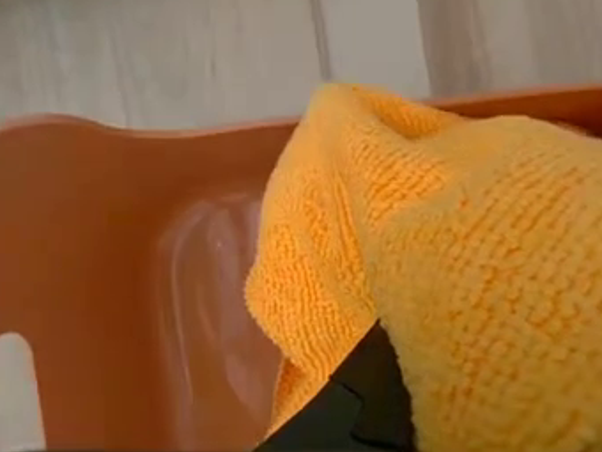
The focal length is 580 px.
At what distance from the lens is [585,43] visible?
247 millimetres

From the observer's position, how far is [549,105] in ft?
0.61

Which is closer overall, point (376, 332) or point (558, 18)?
point (376, 332)

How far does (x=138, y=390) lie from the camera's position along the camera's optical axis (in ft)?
0.85

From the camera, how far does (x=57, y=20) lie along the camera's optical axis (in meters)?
0.28

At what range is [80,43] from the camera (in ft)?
0.92

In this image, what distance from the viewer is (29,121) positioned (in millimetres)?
167

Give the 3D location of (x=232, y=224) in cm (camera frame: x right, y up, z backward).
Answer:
(-3.0, 0.1, -26.6)

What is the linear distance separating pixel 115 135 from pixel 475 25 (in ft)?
0.54

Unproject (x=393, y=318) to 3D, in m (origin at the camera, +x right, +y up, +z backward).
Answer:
(0.012, -0.012, -0.075)

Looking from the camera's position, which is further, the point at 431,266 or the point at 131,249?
the point at 131,249

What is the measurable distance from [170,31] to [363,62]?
9.0 centimetres

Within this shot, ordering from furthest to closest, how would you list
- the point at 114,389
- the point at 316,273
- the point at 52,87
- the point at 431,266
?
the point at 52,87 > the point at 114,389 > the point at 316,273 > the point at 431,266

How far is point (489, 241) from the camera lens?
0.210ft

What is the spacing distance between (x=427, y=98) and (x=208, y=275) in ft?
0.42

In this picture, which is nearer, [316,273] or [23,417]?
[316,273]

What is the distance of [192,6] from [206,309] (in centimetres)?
13.9

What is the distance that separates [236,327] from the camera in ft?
0.88

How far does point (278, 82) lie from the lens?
0.27m

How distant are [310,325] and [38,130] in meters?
0.10

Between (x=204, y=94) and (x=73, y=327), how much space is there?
0.12m

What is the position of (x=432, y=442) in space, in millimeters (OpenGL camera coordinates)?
(14, -23, -59)

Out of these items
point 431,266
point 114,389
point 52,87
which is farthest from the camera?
point 52,87
